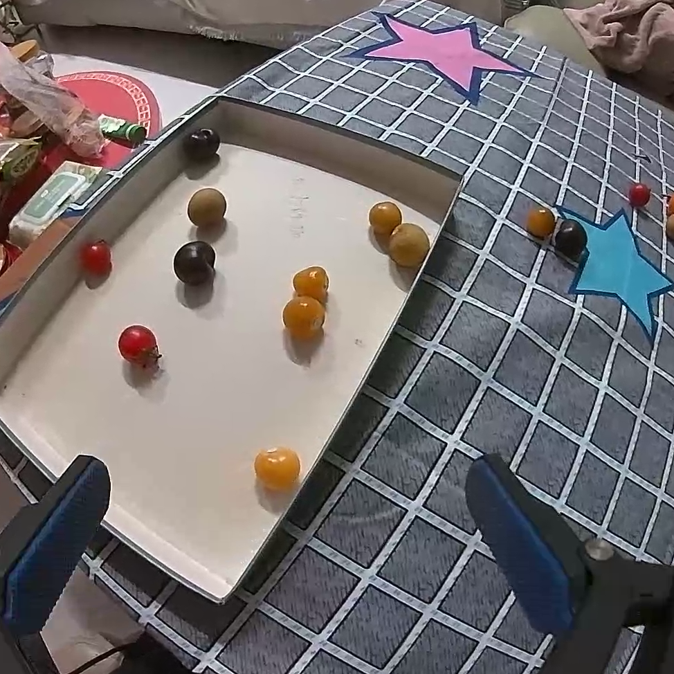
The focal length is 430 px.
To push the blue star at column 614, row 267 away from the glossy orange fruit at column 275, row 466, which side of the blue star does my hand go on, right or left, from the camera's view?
Left
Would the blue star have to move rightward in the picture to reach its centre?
No
